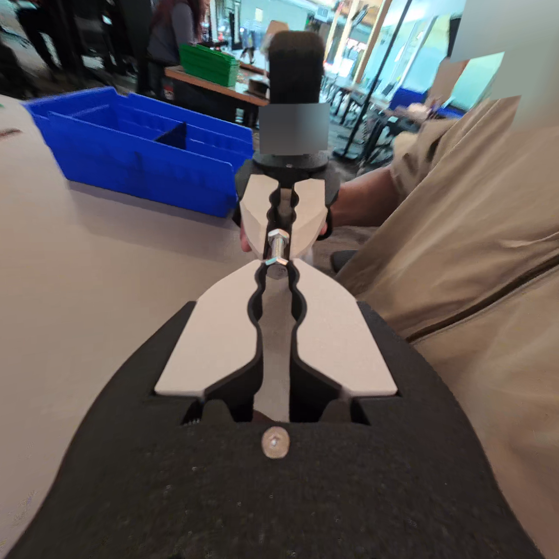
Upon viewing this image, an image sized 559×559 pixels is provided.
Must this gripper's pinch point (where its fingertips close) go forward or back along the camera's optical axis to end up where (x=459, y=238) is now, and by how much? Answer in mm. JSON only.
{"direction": "forward", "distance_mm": 92}

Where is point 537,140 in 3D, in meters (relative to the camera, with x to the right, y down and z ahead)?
(0.232, -0.125, 0.211)

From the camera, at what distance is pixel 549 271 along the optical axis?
17.6 cm

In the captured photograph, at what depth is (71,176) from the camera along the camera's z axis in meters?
0.380

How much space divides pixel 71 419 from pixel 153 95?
7.582 ft

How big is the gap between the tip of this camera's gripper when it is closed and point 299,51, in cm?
15.8

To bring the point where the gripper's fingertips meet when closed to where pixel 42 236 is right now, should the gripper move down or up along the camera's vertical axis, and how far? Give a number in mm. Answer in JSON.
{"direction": "up", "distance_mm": 45}

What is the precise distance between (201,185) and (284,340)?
10.80 inches

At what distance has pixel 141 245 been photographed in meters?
0.326

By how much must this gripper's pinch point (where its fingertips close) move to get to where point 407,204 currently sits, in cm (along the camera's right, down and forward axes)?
(17.5, -9.2, 17.6)

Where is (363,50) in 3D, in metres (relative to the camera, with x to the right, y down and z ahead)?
(1.723, -4.686, 4.794)

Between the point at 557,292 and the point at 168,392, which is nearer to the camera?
the point at 168,392

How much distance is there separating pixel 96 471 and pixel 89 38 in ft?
13.350

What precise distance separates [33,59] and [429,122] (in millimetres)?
4763

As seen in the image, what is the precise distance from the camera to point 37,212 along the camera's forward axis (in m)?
0.320

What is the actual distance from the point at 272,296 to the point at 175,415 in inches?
10.48

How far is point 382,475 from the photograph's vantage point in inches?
1.75

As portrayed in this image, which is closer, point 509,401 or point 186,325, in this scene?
point 186,325

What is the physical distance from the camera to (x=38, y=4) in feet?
7.083

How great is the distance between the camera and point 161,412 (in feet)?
0.190

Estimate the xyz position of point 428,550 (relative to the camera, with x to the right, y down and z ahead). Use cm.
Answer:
(2.3, 4.2, 3.7)

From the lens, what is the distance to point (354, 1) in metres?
4.570

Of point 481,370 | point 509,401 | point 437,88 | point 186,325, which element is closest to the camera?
point 186,325

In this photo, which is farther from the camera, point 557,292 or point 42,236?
point 42,236

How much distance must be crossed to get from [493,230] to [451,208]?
71mm

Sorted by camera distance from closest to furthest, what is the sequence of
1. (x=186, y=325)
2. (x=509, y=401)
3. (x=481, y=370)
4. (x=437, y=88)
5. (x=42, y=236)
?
(x=186, y=325) < (x=509, y=401) < (x=481, y=370) < (x=42, y=236) < (x=437, y=88)

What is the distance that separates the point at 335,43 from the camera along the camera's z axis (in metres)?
4.783
